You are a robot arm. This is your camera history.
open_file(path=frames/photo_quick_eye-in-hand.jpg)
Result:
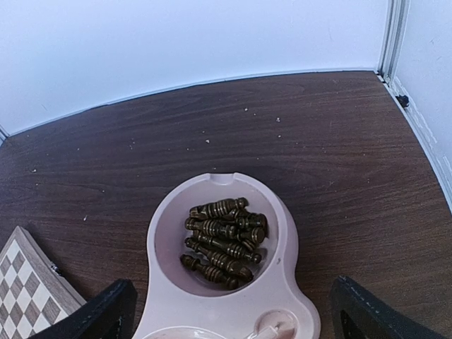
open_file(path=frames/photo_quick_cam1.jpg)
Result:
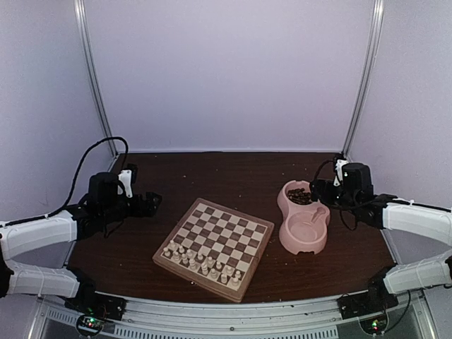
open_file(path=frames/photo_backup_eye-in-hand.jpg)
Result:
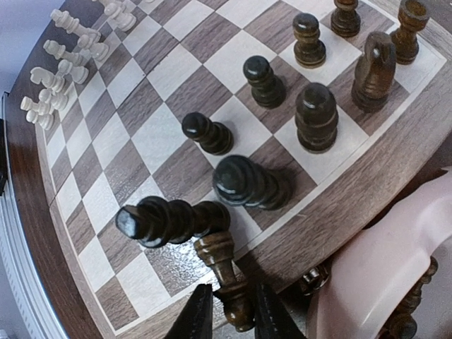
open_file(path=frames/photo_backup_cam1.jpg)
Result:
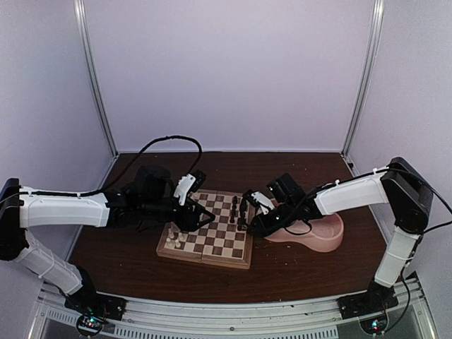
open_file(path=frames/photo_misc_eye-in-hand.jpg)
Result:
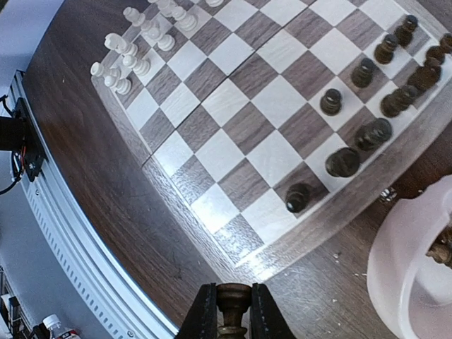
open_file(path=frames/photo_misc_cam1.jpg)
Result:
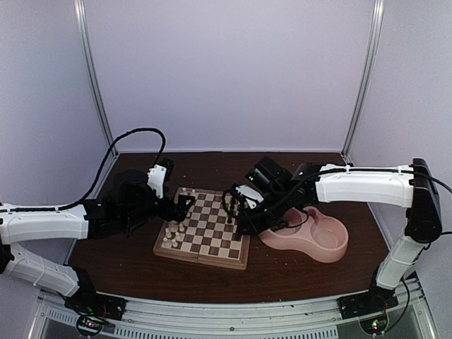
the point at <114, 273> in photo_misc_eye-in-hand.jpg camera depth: 25.9 centimeters.
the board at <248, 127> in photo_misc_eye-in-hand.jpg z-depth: 17.7 centimeters.
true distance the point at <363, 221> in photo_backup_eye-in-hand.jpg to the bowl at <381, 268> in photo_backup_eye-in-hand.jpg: 2.4 centimeters.
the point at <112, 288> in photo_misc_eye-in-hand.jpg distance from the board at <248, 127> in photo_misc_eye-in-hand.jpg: 26.4 centimeters.
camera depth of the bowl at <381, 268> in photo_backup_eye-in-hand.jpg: 6.4 centimeters.
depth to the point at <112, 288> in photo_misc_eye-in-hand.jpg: 26.0 centimeters.
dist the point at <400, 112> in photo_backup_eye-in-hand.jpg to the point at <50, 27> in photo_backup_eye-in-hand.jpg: 57.9 centimeters.
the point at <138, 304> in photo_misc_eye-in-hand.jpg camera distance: 24.6 centimeters.
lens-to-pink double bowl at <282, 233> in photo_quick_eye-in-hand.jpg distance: 20.1 centimeters.
